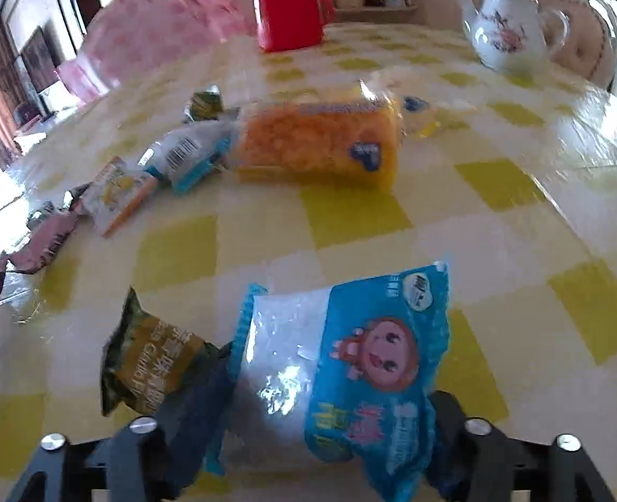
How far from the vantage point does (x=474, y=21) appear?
1.252 feet

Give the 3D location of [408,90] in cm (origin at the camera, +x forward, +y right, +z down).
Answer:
(23.0, 7.8, -12.9)

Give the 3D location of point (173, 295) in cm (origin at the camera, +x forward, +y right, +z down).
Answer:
(16.4, -7.2, 2.3)

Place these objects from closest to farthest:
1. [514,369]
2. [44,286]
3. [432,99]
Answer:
1. [514,369]
2. [44,286]
3. [432,99]

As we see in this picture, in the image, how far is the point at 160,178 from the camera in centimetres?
22.5

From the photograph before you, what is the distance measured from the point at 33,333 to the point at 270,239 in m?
0.177

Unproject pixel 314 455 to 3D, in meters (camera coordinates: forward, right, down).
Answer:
(0.081, 0.002, 0.059)

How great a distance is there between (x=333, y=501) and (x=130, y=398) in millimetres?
80

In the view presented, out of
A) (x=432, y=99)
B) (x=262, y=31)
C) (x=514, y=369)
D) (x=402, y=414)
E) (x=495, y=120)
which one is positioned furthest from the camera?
(x=262, y=31)

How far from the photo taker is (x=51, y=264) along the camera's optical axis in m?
0.205

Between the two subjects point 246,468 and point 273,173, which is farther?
point 273,173

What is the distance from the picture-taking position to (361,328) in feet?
0.297

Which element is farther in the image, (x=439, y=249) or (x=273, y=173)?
(x=273, y=173)

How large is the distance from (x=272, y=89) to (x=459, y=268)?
336mm

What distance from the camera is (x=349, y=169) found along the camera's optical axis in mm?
184

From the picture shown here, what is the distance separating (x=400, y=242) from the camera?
16.8cm

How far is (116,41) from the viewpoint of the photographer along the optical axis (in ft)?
2.903

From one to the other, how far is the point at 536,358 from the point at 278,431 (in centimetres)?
11.1

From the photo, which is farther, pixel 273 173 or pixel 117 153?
pixel 117 153

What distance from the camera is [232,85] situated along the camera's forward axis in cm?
42.8

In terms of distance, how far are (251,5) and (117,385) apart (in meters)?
1.465

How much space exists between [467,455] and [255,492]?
0.076 metres

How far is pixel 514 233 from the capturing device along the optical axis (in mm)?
161
